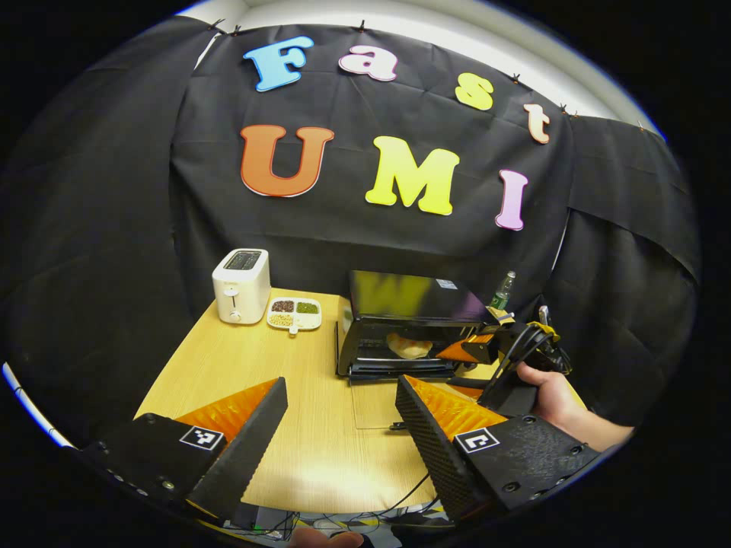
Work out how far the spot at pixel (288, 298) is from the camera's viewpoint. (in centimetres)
65.1 cm
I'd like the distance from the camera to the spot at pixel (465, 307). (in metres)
0.461 m
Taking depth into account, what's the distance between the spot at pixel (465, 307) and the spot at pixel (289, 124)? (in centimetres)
74.6 cm
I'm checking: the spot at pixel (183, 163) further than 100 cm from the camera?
no
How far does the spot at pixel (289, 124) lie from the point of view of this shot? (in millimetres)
588 mm
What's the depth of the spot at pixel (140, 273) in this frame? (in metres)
0.489 m
